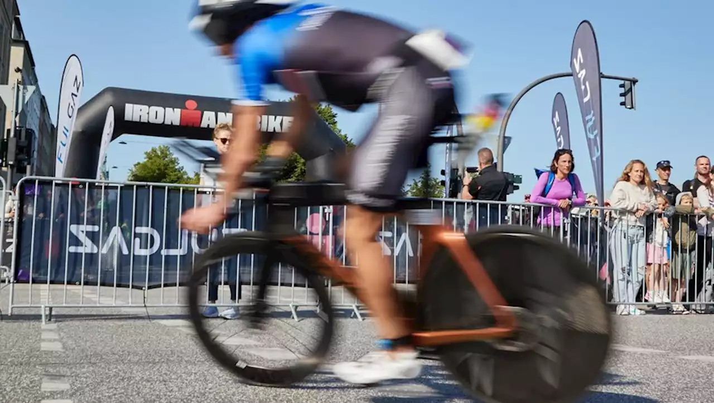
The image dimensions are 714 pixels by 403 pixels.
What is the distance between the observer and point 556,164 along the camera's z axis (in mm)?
9812

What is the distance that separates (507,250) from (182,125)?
63.3 feet

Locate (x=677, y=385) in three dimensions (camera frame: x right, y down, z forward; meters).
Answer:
(1.70, 0.98, 4.23)

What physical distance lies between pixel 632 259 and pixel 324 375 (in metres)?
7.14

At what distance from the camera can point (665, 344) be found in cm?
662

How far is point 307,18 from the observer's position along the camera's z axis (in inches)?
112

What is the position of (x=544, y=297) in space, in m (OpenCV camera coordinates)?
(0.64, 0.33, 2.73)

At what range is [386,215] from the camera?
292cm

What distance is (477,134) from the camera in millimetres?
2994

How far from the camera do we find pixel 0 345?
18.2ft

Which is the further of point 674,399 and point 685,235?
point 685,235

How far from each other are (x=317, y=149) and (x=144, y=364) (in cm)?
222

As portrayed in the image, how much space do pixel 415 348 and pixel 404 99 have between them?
35.4 inches

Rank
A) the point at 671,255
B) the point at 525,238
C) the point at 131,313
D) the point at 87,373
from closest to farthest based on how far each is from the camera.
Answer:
the point at 525,238, the point at 87,373, the point at 131,313, the point at 671,255

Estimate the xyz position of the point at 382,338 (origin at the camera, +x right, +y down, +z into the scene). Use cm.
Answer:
(9, 50, 292)

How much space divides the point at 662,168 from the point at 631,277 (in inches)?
95.6

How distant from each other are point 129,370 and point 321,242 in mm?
1652

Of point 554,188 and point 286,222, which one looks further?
point 554,188

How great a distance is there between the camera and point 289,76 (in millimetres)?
2867

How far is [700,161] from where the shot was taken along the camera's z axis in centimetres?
1109

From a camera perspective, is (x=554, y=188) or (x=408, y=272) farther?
(x=554, y=188)

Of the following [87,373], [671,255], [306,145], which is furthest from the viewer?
[671,255]

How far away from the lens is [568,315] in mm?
2676
